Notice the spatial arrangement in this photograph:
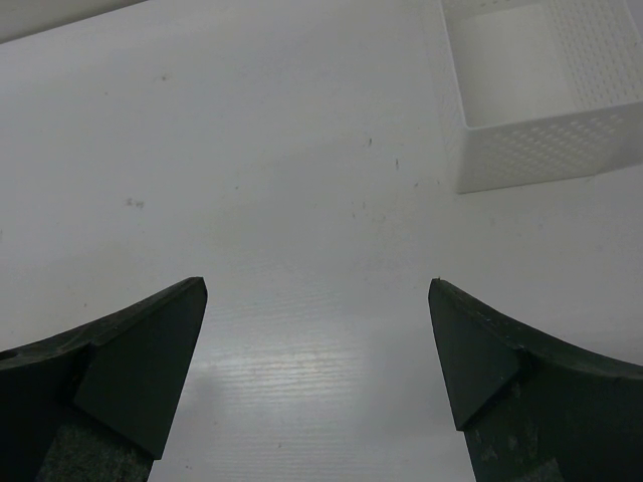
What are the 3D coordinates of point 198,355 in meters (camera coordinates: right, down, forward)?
(-0.119, 0.107, 0.355)

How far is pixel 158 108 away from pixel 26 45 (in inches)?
10.90

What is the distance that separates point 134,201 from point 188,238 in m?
0.087

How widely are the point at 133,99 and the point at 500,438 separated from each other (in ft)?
1.725

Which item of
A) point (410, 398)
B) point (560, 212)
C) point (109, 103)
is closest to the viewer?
point (410, 398)

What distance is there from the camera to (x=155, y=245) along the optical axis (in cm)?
40.3

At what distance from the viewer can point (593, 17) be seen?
0.311 metres

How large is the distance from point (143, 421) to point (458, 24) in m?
0.451

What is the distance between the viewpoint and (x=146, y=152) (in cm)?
44.6

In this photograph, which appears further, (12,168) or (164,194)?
(12,168)

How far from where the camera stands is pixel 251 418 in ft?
1.075

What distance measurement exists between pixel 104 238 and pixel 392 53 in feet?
1.197

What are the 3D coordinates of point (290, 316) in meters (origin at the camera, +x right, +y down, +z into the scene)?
(-0.035, 0.069, 0.349)

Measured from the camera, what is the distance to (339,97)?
413mm

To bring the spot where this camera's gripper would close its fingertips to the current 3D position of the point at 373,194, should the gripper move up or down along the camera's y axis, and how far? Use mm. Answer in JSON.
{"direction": "up", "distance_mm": 60}

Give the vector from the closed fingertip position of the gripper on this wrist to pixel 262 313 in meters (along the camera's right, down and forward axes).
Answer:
(-0.055, 0.049, 0.206)

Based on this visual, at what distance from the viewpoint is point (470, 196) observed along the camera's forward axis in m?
0.349

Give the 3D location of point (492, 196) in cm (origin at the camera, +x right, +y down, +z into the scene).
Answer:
(14.3, -3.7, 34.5)

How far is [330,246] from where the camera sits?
1.188 ft

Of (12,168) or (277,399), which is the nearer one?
(277,399)

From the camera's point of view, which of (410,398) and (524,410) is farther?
(410,398)

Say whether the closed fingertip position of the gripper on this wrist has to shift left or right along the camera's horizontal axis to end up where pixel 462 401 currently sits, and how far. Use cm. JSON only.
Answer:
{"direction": "right", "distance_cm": 4.4}

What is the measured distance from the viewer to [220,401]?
1.108 ft

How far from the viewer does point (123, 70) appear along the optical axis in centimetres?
49.8

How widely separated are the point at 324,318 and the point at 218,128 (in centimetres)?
24.3

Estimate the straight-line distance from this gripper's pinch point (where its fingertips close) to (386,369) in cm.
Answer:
19.7

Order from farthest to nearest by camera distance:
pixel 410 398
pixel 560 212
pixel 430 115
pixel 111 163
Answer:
pixel 111 163 > pixel 430 115 > pixel 560 212 > pixel 410 398
